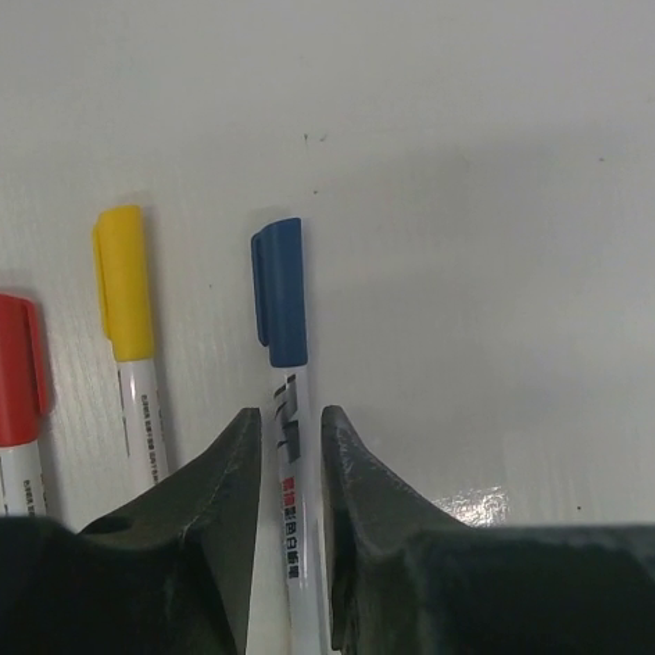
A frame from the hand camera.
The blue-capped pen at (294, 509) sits 16 centimetres from the camera.
